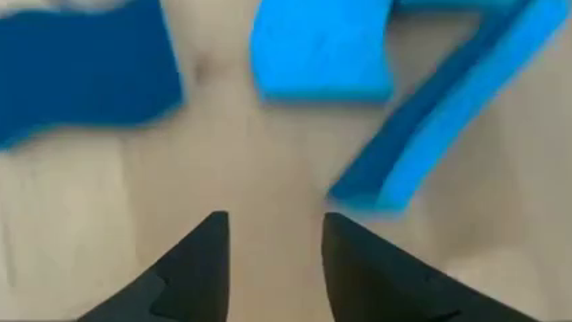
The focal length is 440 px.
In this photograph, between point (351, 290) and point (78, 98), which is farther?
point (78, 98)

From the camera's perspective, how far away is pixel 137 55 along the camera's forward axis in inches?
8.74

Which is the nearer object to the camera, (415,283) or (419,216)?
(415,283)

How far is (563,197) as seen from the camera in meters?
0.237

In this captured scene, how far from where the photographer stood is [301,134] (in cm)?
23.3

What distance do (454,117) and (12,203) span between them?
22.7 cm

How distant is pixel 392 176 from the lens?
175 mm

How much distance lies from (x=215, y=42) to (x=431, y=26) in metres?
0.115

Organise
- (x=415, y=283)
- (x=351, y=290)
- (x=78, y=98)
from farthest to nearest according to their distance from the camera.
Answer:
(x=78, y=98), (x=351, y=290), (x=415, y=283)

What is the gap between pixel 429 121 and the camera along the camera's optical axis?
174 millimetres

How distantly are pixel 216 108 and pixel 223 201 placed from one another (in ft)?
0.167

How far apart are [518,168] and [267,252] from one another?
0.137m

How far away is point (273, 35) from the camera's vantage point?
21.6cm

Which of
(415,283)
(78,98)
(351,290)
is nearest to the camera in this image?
(415,283)

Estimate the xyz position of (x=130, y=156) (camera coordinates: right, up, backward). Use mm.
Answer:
(-85, 3, -231)

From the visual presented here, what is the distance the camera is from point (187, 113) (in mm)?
232

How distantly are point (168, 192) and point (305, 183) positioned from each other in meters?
0.074

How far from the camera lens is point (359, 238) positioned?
0.091m

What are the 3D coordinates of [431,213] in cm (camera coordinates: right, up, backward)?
(7.5, -2.7, -23.4)

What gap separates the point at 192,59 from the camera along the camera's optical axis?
9.06 inches

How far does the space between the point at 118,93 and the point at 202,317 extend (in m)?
0.183

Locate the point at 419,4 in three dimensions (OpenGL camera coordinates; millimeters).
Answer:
(65, 77, -221)
